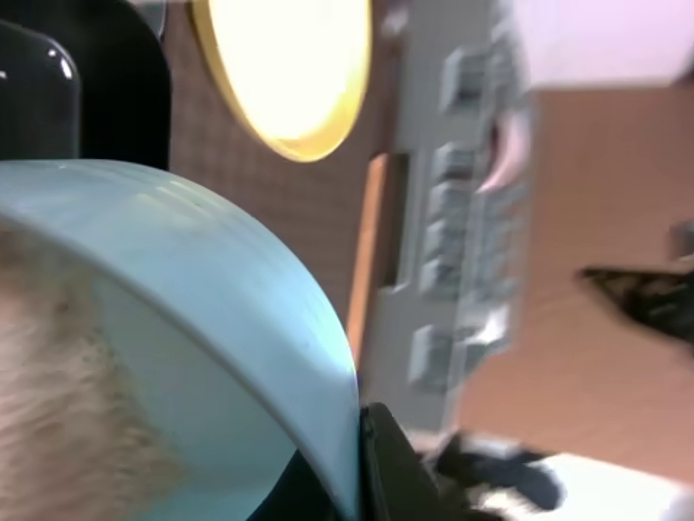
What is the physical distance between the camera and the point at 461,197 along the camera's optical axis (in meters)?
0.474

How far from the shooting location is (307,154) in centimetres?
33.4

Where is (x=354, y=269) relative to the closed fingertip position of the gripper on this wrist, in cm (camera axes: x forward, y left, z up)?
(36.7, -0.8, 2.5)

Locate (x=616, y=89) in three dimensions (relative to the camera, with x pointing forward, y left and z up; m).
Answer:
(0.978, -0.567, 0.360)

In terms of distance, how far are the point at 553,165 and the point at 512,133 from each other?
0.531 m

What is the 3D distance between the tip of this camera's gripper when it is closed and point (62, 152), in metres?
0.167

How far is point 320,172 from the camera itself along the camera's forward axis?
380 mm

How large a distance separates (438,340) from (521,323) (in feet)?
2.120

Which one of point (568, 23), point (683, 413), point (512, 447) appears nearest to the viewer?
point (568, 23)

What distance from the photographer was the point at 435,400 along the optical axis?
481mm

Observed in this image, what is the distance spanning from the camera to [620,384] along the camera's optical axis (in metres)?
0.964

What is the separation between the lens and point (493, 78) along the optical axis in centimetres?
48.0

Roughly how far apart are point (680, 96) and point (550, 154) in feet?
0.850

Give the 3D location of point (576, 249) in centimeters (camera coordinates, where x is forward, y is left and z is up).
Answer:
(100.8, -49.4, 2.3)

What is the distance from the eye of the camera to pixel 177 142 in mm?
242

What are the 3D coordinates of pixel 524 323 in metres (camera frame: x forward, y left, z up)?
(1.052, -0.398, -0.142)

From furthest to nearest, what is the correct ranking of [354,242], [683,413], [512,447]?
1. [512,447]
2. [683,413]
3. [354,242]

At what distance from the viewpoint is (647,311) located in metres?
0.457

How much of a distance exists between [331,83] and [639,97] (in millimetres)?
876

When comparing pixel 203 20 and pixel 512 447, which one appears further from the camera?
pixel 512 447

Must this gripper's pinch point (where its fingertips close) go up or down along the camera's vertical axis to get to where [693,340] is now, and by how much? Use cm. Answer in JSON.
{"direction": "down", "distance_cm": 4.4}

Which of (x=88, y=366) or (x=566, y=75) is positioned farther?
(x=566, y=75)

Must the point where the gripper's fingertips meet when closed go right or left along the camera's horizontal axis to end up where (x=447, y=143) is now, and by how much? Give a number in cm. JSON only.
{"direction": "right", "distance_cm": 10.3}

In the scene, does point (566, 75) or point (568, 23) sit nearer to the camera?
point (568, 23)

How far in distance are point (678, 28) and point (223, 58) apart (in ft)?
2.808

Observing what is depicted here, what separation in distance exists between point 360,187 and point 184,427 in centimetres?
36.5

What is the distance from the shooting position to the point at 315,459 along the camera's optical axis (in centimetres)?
6.3
